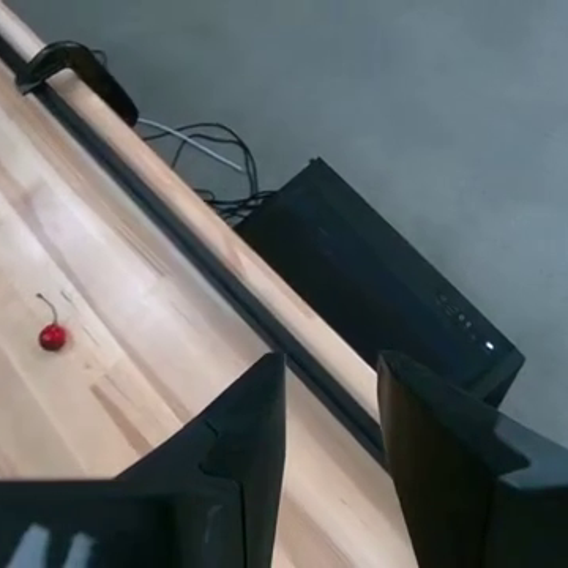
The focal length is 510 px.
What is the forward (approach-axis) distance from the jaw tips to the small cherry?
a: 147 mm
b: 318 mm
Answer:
b
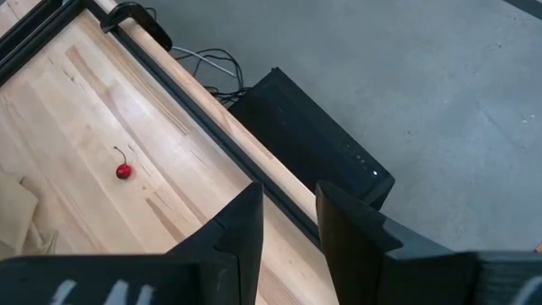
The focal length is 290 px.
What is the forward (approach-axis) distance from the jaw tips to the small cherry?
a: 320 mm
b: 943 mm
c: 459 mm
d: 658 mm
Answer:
a
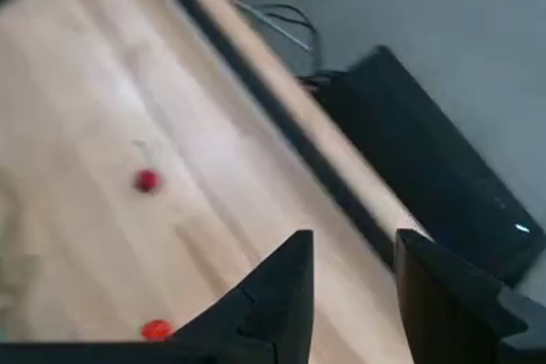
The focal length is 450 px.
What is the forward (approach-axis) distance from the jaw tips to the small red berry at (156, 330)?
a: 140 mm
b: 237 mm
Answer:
b
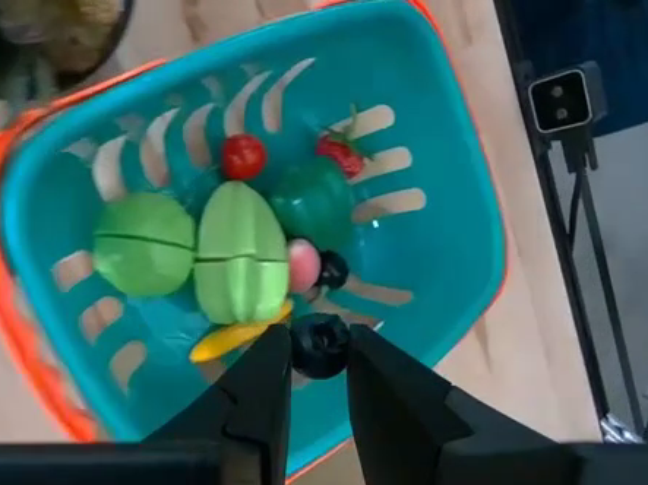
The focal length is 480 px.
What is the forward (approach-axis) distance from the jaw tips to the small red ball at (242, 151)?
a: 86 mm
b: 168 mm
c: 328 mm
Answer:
b
